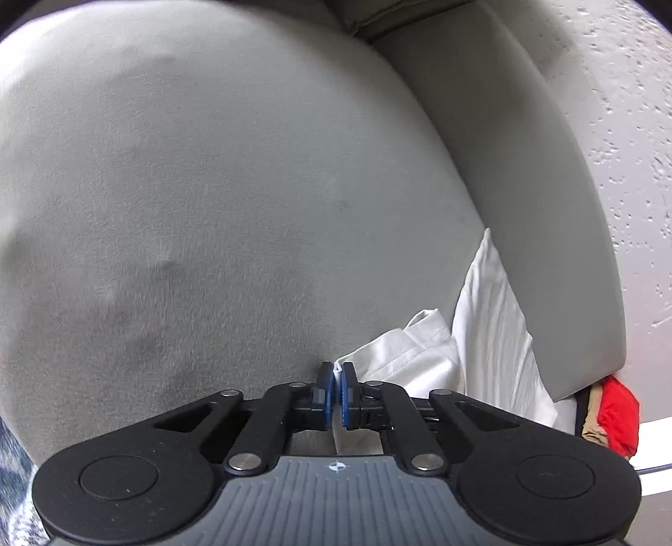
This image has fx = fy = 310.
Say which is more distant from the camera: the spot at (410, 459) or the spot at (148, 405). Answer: The spot at (148, 405)
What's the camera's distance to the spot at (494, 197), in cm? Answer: About 47.7 cm
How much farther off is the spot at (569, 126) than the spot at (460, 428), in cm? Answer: About 32.7 cm
